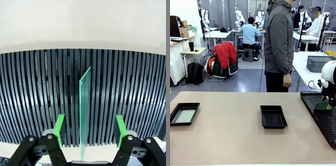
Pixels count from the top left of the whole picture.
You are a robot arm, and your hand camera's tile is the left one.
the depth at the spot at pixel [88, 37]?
approximately 7.2 inches

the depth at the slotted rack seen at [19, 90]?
approximately 7.1 inches

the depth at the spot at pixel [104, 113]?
approximately 7.9 inches

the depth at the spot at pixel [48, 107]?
approximately 7.5 inches

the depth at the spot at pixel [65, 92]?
approximately 7.2 inches

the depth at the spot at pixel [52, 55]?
approximately 6.5 inches

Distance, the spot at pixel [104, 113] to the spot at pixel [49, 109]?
approximately 3.6 inches

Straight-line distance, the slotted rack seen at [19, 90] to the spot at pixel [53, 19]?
approximately 4.8 inches

